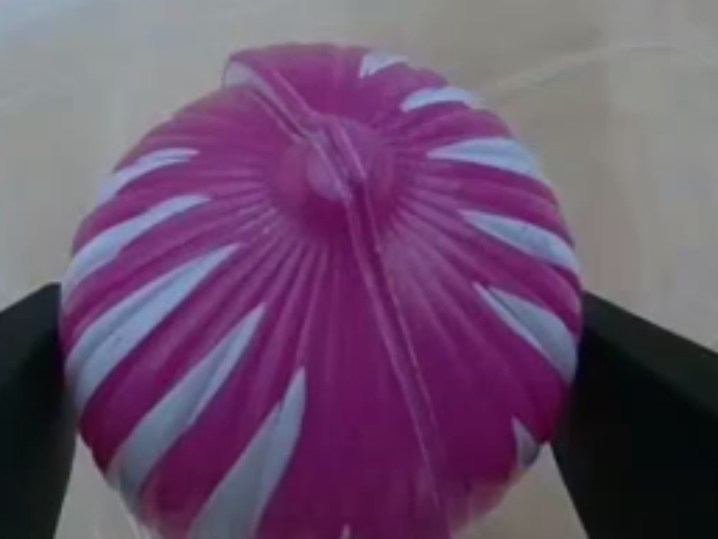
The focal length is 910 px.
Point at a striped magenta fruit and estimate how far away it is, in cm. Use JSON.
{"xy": [325, 303], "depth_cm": 8.0}
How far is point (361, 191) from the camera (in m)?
0.09
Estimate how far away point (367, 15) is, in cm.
18.0
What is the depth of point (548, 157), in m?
0.17
